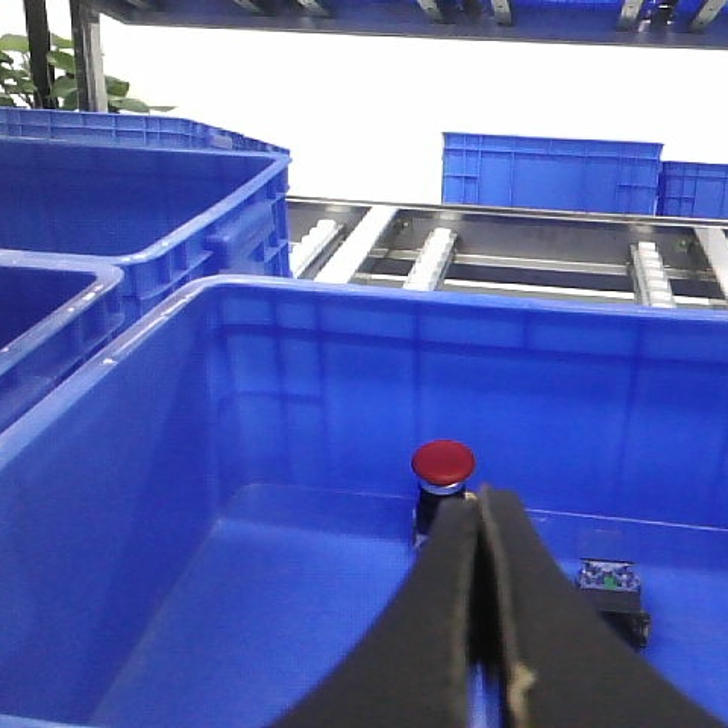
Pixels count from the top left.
The span of the red button from edge to edge is 0.037 m.
The camera is separated from the red button by 0.441 m.
